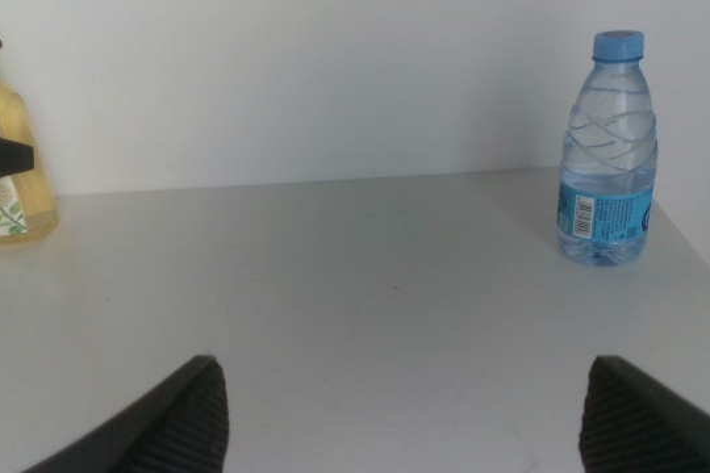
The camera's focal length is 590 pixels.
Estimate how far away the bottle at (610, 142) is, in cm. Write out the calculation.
Real size ≈ 16.4 cm
Edges: (597, 264), (623, 32)
Apparent size = sqrt((623 - 597)^2 + (264 - 32)^2) = 233 px
Depth = focal length * real size / apparent size = 590 * 16.4 / 233 = 41.5 cm
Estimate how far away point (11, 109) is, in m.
0.536
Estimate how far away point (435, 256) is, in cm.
48.7
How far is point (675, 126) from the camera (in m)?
0.606
